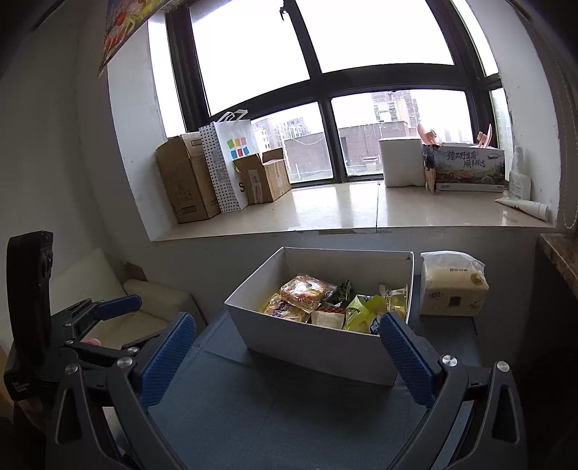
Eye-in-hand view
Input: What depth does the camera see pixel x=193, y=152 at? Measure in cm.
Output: About 80.5 centimeters
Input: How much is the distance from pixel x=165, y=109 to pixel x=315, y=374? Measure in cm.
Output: About 131.7 centimeters
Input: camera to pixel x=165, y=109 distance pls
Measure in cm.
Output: About 89.3 centimeters
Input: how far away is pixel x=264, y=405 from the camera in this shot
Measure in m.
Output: About 0.288 meters
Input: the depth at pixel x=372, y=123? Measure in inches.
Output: About 32.1 inches
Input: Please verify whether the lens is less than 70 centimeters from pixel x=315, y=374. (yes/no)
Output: Yes
